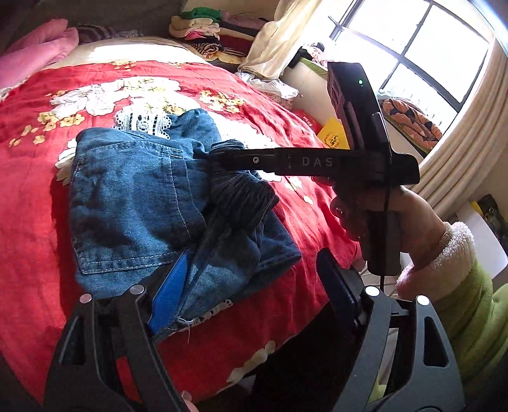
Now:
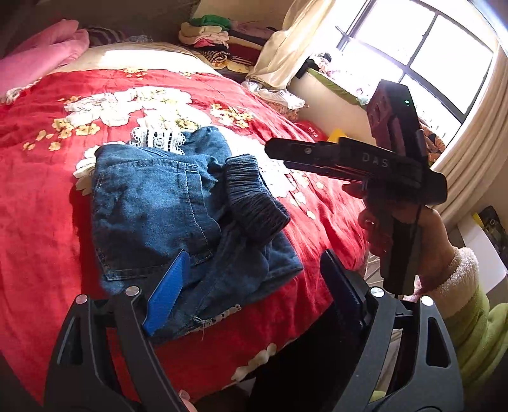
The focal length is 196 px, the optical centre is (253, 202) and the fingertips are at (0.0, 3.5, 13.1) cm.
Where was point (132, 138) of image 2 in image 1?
[115, 122]
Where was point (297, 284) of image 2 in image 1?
[295, 274]
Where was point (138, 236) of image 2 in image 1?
[116, 223]
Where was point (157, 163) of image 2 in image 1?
[140, 145]
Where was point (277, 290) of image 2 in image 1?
[272, 281]
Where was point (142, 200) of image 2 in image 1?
[121, 183]
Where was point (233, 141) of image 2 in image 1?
[223, 125]
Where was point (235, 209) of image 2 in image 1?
[220, 196]
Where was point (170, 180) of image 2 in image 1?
[153, 163]
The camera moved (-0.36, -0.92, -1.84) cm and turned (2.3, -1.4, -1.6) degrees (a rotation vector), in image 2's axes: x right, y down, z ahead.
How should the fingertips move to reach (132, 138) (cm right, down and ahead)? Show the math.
In image 1: (115, 122)
Lens distortion: too large to triangulate
Depth by eye ≈ 17.8 cm
Right of the camera ≈ -13.4 cm
Down from the camera ≈ -7.0 cm
From the fingertips = (right, down, depth) - fingertips = (-13.4, -7.0, 17.8) - (0.0, 3.5, 13.1) = (-13.4, -10.5, 4.7) cm
Between the fingers? no
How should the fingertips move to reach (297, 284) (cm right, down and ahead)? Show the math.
In image 1: (295, 274)
Lens distortion: small
Corrected for the turn = (295, 274) rotated by (-2.3, 1.4, 1.6) degrees = (299, 285)
Disparity in x = 299 - 297 = 2 px, too small to triangulate
Depth by eye ≈ 21.0 cm
Right of the camera ≈ 5.1 cm
Down from the camera ≈ 9.6 cm
From the fingertips = (right, down, depth) - fingertips = (5.1, 9.6, 21.0) - (0.0, 3.5, 13.1) = (5.1, 6.1, 7.9) cm
Between the fingers? no
